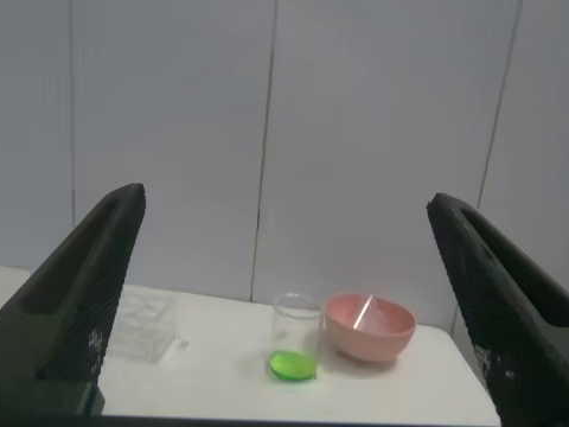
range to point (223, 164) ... 74 cm
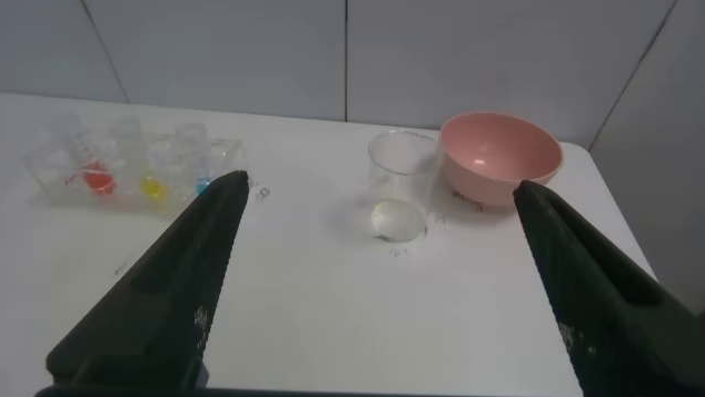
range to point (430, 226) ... 44 cm
